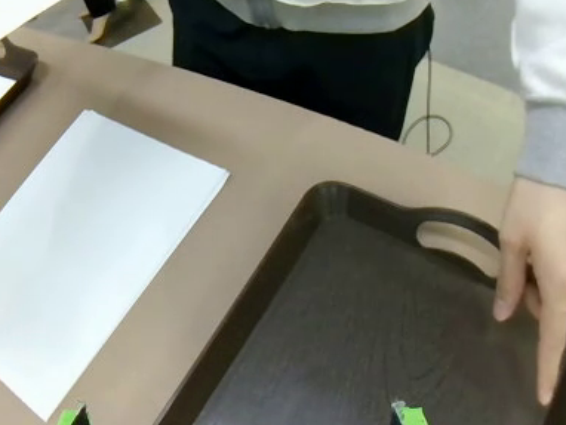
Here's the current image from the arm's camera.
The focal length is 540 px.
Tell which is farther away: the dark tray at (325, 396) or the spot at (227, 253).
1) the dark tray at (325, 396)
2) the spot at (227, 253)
2
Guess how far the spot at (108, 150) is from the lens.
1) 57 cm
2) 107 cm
1
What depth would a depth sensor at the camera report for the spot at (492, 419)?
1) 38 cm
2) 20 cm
1
